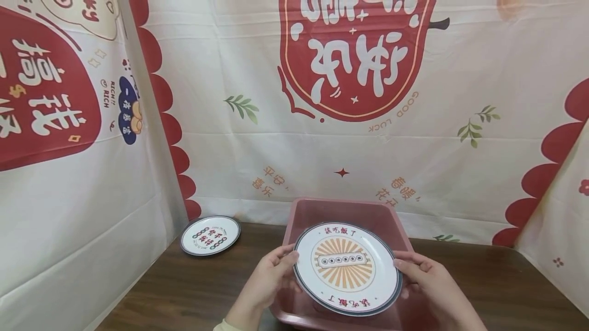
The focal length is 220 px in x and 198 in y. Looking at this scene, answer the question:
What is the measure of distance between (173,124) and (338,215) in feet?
1.872

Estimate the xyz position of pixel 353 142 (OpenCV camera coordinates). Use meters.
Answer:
(0.181, -0.068, 0.584)

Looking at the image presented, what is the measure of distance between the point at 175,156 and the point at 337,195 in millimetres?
511

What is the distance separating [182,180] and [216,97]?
318 millimetres

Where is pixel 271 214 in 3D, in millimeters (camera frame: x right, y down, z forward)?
(-50, 186, 749)

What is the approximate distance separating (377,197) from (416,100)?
12.37 inches

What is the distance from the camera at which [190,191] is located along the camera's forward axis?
72.8 centimetres

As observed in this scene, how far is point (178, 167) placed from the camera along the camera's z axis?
2.231 ft

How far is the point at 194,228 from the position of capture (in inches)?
28.19

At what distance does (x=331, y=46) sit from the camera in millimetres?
479

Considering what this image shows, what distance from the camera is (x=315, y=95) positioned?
1.743 ft

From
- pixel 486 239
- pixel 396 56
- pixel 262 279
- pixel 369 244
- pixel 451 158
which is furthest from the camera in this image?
pixel 486 239

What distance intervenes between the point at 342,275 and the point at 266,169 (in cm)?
38.4

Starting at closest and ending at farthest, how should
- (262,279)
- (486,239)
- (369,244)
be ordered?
(262,279), (369,244), (486,239)

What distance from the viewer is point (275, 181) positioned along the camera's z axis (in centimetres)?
68.0

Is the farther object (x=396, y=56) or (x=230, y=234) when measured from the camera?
(x=230, y=234)

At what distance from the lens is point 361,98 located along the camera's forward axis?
20.69 inches

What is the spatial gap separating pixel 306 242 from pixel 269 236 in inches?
12.55

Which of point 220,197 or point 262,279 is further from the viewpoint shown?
point 220,197

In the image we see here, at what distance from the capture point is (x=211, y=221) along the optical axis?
2.433 feet

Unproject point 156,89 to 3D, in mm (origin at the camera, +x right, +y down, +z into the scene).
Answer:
(-334, -219, 568)

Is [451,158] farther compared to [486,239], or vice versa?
[486,239]

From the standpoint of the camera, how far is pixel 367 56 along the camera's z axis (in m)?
0.480
